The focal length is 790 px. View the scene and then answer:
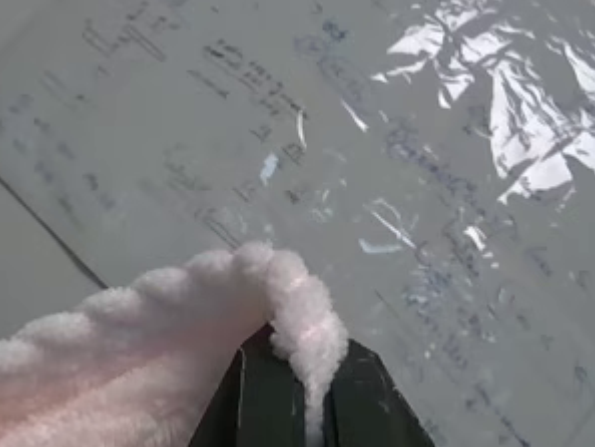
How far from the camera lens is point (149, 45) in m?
1.39

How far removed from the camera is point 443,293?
130.8 cm

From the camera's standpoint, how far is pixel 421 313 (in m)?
1.30

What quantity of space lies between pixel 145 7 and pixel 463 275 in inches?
28.37

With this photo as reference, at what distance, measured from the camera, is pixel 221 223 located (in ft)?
4.34

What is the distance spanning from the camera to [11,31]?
1.40 m

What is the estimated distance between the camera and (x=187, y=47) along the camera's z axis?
1389 mm

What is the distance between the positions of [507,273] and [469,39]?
40.5cm

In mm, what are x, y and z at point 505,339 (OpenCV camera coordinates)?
(334, 190, 1297)

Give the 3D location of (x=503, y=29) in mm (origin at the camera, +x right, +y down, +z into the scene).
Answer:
(346, -327, 1404)

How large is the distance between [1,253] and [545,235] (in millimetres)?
913

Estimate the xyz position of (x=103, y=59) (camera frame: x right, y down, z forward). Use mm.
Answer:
(-343, -288, 1386)

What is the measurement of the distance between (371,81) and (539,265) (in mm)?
413

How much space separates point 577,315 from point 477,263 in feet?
0.58

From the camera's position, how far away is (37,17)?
140.7cm

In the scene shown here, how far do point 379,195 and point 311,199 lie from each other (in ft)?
0.37

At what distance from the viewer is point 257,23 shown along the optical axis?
139.8 centimetres

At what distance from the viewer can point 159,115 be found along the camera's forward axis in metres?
1.36
